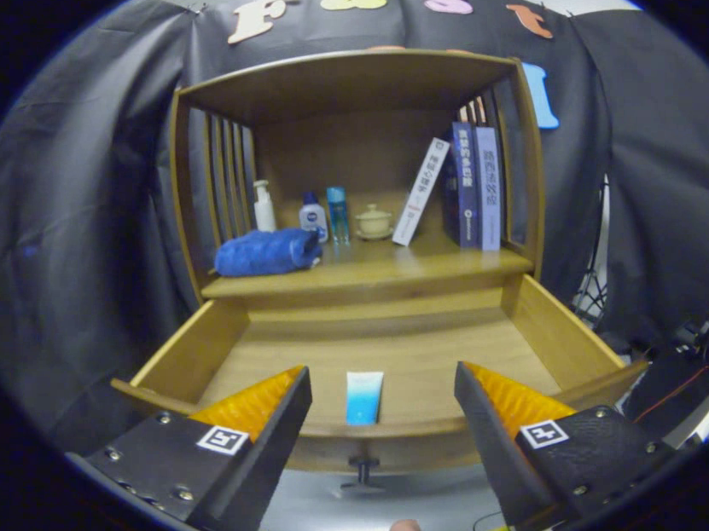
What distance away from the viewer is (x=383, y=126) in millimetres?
628

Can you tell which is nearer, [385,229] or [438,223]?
[385,229]

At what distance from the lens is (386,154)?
65.1cm

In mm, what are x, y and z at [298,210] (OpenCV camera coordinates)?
(-147, -160, 701)

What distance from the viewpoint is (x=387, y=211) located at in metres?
0.696

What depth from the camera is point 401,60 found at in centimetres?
31.3

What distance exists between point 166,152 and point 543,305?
1020 millimetres

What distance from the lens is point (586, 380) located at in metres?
0.202

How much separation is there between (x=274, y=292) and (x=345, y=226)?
0.306 metres

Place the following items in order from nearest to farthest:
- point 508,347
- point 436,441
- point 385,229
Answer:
point 436,441, point 508,347, point 385,229

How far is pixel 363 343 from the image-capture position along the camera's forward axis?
429mm

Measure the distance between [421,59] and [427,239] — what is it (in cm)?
42.5

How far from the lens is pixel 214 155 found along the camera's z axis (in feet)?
1.519

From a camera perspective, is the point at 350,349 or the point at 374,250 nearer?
the point at 350,349

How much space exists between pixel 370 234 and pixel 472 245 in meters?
0.225

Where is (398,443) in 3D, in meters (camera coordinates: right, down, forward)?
(0.028, 0.153, 0.166)

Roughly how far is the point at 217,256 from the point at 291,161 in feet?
1.198

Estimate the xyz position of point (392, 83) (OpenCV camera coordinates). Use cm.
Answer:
(6.2, -39.9, 42.4)

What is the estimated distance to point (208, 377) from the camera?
345 millimetres

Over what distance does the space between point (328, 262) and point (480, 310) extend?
0.299 metres

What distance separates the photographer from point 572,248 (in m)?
0.805

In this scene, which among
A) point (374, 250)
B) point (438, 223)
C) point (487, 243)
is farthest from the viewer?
point (438, 223)

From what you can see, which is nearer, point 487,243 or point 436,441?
point 436,441
